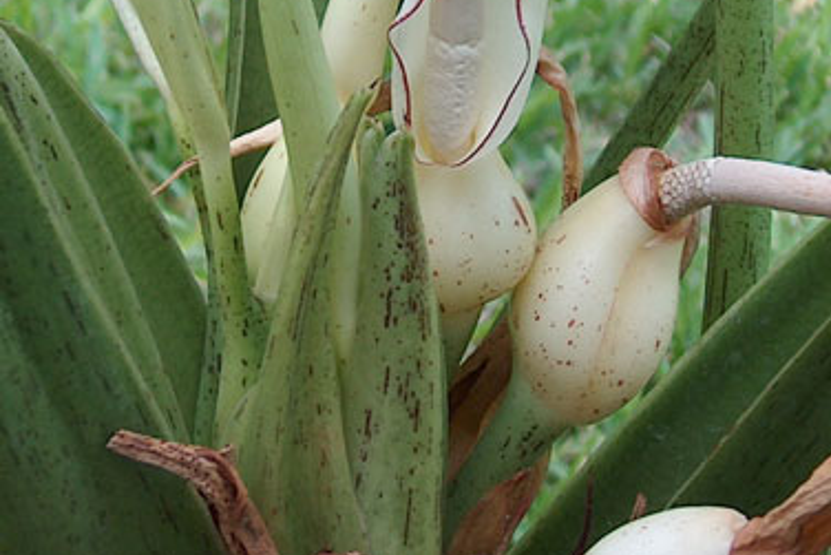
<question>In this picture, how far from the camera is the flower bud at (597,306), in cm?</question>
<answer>Maybe 64.4 cm.</answer>
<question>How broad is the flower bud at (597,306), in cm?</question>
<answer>About 3.7 cm across.</answer>
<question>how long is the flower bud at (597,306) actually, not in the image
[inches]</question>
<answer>2.3 in end to end.</answer>
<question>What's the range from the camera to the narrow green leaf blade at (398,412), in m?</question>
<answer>0.648 m or so.</answer>
